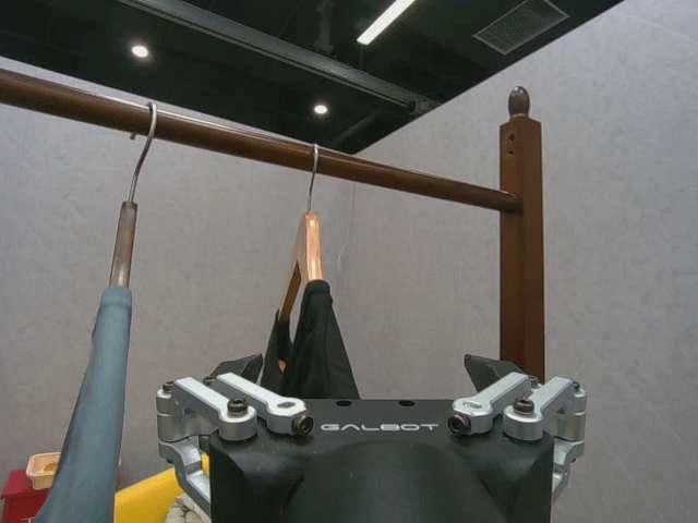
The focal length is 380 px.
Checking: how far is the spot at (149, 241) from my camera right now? About 101.4 cm.
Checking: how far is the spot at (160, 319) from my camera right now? About 101.0 cm.
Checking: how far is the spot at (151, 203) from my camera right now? About 101.4 cm.
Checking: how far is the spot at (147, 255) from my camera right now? About 101.2 cm.
